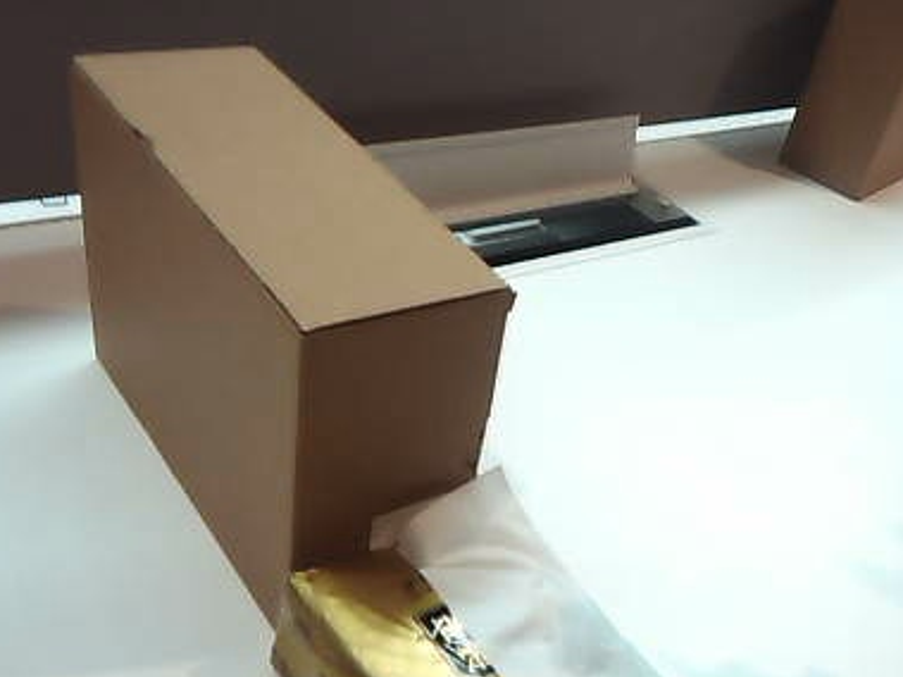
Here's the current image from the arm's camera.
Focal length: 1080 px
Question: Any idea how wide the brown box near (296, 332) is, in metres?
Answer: 0.253

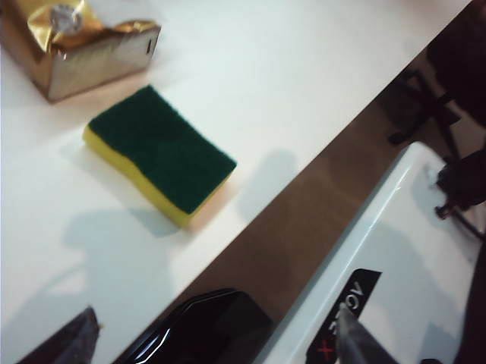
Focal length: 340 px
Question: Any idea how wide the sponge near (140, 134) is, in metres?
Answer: 0.066

